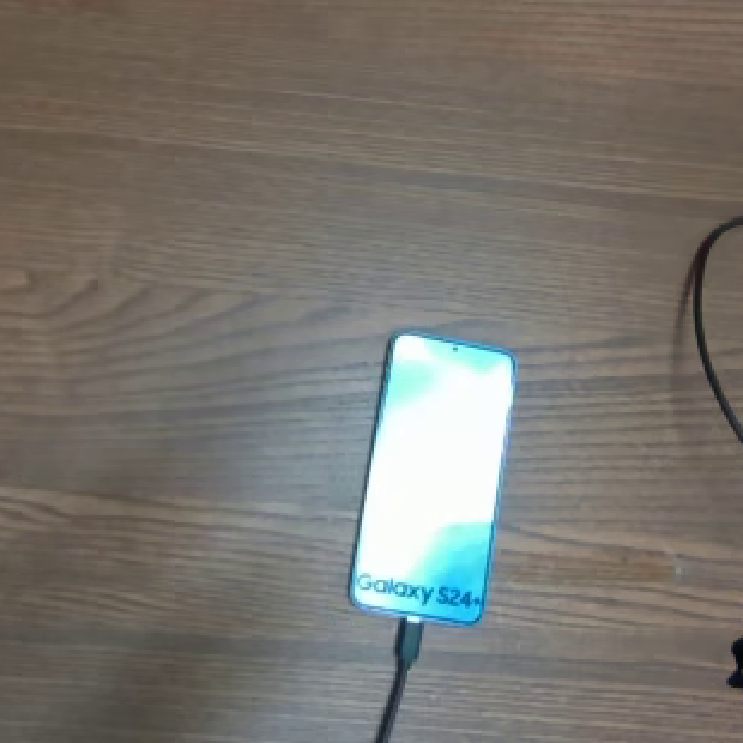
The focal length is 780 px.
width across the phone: 3.0 inches
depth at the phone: 17.0 inches
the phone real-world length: 6.2 inches
